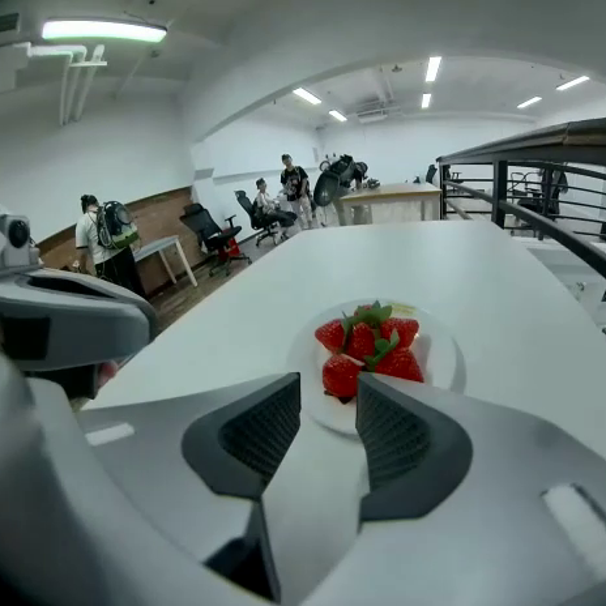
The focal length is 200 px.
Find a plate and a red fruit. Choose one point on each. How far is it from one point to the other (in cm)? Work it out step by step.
Plate: at (435, 350), depth ≈ 14.8 cm
Red fruit: at (340, 374), depth ≈ 13.4 cm
Gap in the image plane ≈ 8.0 cm
Depth gap = 14.8 - 13.4 = 1.4 cm
Total distance = √(gap in the image plane² + depth gap²) = √(8.0² + 1.4²) = 8.1 cm
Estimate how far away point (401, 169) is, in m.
5.91
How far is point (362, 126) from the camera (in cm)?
546.3
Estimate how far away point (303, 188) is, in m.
3.34
